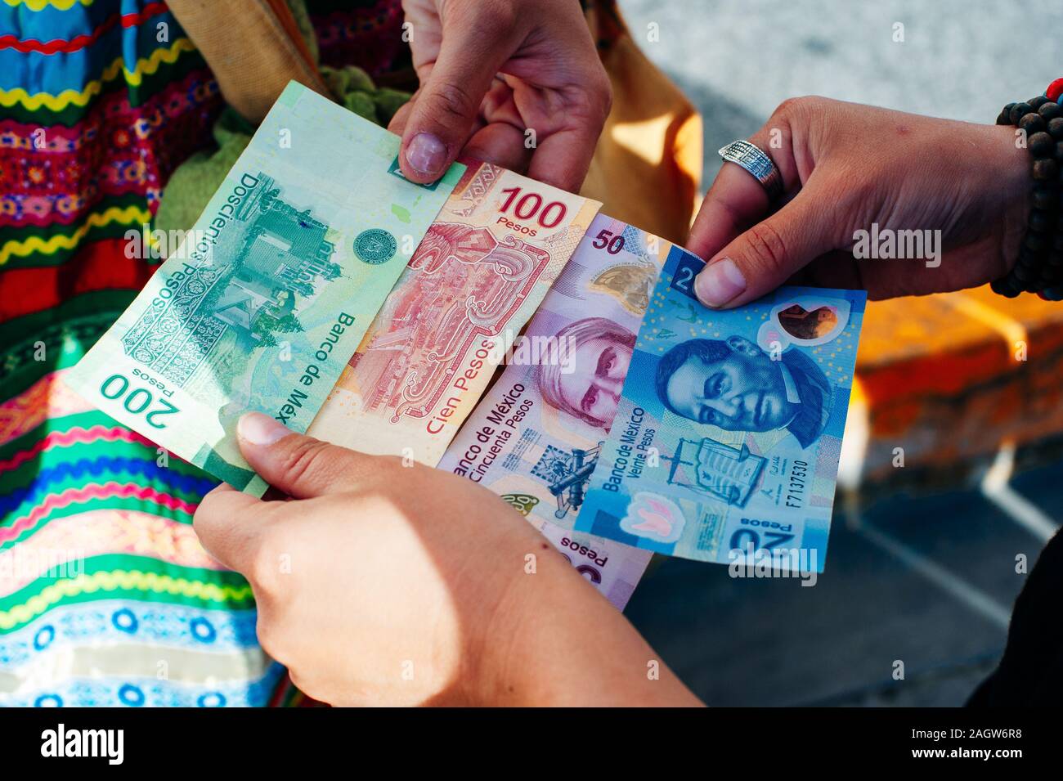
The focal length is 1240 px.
[request] Find the true width of the 20 peso banknote at column 730, row 426. (in cm)
[reply] 7.6
[request] Estimate the actual length of the mexican banknote at column 264, row 286. (in cm)
[reply] 13.1
[request] Give me the longest visible dimension of the silver ring. (in cm)
[reply] 2.5
